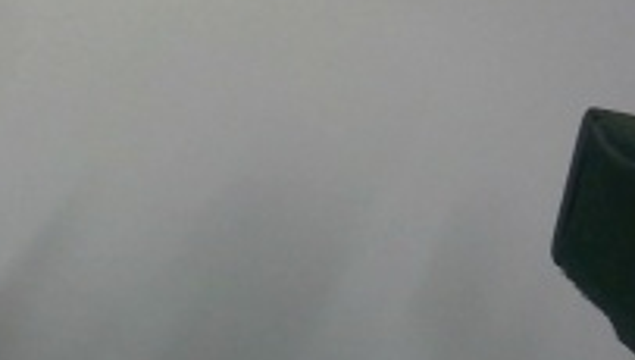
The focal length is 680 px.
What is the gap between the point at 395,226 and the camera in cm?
15.3

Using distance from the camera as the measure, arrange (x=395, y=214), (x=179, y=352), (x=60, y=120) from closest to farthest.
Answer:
(x=179, y=352)
(x=395, y=214)
(x=60, y=120)

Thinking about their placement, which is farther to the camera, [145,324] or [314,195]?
[314,195]

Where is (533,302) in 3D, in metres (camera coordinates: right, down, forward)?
(0.041, 0.024, 0.141)

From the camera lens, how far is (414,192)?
15.8cm

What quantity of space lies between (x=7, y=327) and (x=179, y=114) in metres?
0.069

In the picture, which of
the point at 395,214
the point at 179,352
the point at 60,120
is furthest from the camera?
the point at 60,120

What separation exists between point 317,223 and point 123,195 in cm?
4.7

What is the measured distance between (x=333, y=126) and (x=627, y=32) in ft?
0.266

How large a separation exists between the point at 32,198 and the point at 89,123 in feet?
0.087

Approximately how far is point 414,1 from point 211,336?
0.116m

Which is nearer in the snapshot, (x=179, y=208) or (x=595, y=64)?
(x=179, y=208)

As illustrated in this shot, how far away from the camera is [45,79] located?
7.32 inches

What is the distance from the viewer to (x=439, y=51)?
18.8cm

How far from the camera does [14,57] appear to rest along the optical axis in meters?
0.192

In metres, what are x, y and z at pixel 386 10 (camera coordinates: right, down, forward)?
(0.019, -0.048, 0.199)

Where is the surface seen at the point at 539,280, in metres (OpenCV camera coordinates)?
(0.043, 0.020, 0.144)

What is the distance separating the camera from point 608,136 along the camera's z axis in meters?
0.088

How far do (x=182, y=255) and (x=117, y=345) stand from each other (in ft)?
0.081

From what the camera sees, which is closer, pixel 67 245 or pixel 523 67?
pixel 67 245

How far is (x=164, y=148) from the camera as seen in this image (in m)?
0.168

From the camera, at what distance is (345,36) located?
193mm

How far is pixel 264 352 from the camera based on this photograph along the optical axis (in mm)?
134
